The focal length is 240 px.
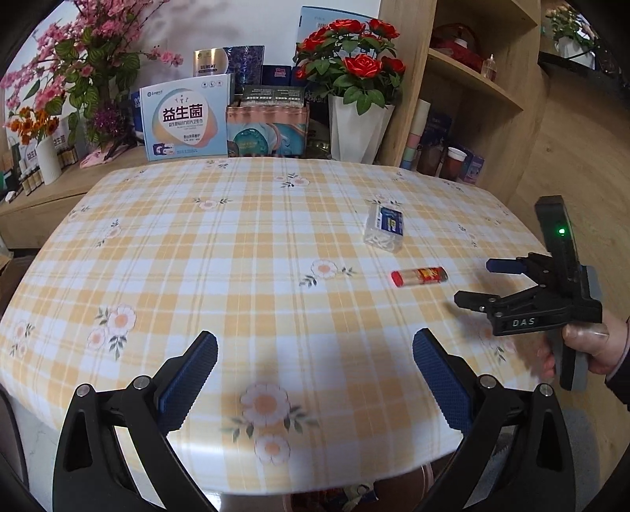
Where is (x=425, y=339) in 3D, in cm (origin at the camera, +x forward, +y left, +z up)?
(9.9, -5.1, -3.5)

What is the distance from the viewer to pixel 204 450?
129 mm

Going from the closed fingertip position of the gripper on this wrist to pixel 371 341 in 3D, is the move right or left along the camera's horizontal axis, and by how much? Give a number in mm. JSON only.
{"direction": "right", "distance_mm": 56}

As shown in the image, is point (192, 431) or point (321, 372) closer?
point (192, 431)

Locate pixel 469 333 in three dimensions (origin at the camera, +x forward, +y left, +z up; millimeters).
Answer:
(236, -186, -85)

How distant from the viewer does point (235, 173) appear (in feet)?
1.460

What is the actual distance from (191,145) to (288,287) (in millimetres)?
564

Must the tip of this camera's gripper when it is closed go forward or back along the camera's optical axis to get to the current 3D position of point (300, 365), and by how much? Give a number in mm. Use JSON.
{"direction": "forward", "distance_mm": 65}

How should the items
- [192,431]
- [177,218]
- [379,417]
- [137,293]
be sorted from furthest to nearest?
[177,218], [137,293], [379,417], [192,431]

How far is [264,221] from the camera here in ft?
1.107

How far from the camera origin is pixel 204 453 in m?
0.127

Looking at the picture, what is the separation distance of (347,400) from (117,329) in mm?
235

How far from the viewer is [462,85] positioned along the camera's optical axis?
599 millimetres

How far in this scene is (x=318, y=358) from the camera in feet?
0.667

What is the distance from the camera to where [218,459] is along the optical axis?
0.415 ft

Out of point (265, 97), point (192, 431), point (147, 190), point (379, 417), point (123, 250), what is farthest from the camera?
point (265, 97)

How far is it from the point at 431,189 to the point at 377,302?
1.349 feet

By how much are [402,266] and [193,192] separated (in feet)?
1.196

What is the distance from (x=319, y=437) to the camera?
0.151 metres

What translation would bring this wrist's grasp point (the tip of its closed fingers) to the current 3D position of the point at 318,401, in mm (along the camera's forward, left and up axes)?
(44, -4, -79)

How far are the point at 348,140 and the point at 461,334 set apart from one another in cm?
52.2

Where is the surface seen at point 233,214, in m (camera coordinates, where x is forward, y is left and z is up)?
(0.343, 0.118, 0.070)

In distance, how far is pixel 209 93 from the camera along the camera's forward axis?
0.468 meters

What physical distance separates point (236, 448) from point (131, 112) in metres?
1.013

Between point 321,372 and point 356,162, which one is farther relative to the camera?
point 356,162

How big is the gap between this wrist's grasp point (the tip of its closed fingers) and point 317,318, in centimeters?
10.5
